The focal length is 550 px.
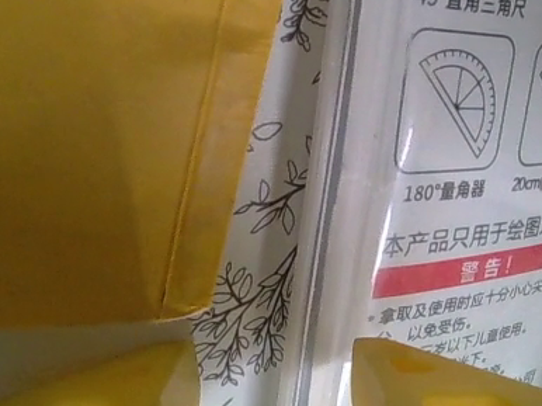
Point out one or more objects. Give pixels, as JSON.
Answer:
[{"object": "clear plastic ruler-set packet", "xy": [483, 106]}]

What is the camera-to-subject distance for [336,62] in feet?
0.287

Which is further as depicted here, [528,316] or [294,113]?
[528,316]

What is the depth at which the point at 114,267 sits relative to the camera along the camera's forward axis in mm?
66

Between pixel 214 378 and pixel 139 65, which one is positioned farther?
pixel 214 378

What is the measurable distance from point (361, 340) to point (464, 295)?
0.032 m

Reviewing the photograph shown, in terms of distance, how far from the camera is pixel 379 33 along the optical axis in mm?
86

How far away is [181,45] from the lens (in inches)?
2.39

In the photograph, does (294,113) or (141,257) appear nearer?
(141,257)

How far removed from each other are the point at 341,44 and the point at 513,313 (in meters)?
0.073

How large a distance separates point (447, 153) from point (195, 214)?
50 millimetres

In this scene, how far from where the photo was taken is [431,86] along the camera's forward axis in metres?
0.091

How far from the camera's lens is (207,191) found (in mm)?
69

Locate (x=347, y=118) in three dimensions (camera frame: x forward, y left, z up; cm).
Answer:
(9.0, -1.3, 1.4)

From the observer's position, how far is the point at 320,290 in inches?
3.96

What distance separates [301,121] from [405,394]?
4.3 cm

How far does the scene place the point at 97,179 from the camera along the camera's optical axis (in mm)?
61

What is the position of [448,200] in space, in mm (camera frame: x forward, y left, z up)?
(101, -33, 1)
